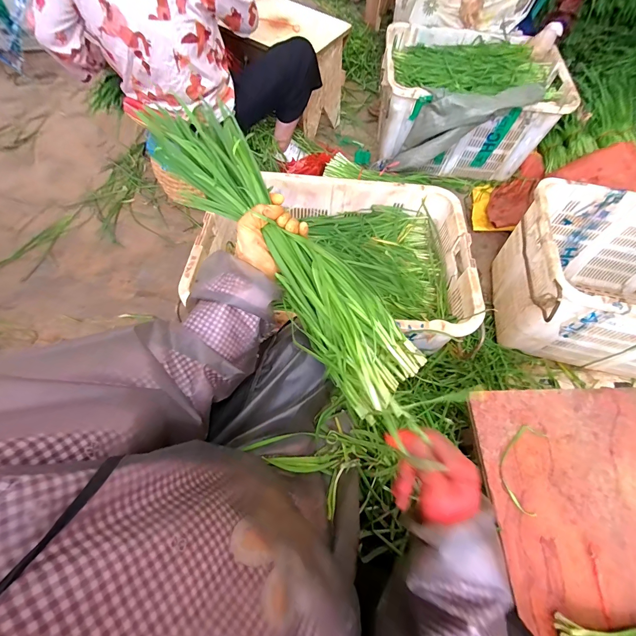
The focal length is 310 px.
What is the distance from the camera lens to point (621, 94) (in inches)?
57.28

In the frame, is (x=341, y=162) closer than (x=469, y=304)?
No

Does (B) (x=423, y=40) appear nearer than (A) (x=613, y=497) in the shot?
No

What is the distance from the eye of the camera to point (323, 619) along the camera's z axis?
26.2cm

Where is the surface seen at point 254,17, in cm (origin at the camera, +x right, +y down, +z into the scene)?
(-18.4, -87.1, 90.5)

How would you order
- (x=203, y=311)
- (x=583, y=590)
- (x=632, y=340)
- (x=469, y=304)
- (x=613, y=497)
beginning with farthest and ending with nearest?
(x=632, y=340)
(x=469, y=304)
(x=613, y=497)
(x=583, y=590)
(x=203, y=311)

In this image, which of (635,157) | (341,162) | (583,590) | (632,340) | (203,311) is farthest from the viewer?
(635,157)

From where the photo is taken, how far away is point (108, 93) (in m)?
1.01

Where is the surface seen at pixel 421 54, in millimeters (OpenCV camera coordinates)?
(412, -1045, 1236)

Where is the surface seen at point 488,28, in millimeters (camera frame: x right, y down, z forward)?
(705, -1196, 1288)

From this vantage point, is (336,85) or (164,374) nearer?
(164,374)

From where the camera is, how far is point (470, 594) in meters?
0.28

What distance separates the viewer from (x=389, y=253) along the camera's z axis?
85.3 cm

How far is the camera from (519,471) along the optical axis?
1.746ft

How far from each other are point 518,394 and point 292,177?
75.8cm

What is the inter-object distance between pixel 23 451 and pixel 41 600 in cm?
7.7

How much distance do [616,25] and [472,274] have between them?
82.34 inches

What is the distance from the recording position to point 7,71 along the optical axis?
1.39 meters

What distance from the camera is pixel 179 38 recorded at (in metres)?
0.77

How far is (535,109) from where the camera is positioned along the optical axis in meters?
1.12

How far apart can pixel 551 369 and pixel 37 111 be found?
231.2 centimetres

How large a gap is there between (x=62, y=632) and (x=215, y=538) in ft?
0.32

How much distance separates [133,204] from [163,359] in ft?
3.77
